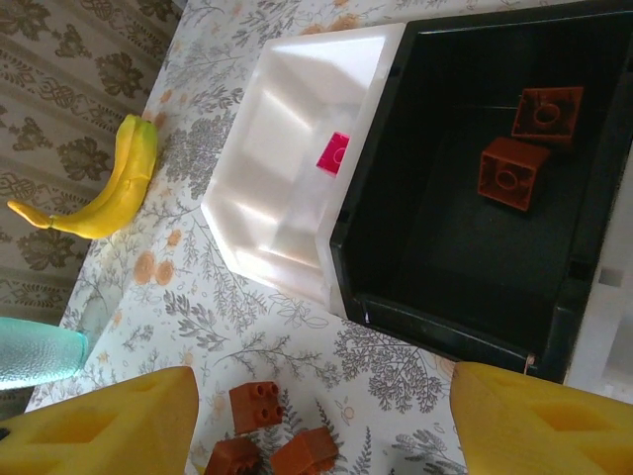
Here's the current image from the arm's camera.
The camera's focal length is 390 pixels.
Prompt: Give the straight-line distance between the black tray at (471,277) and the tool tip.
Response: About 0.175m from the black tray at (471,277).

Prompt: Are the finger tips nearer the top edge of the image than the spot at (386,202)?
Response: No.

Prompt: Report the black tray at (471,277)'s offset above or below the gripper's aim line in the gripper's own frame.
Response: It's 0.053m down in the gripper's frame.

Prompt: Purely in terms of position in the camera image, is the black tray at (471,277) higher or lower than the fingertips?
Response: In the camera image, the black tray at (471,277) appears higher than the fingertips.

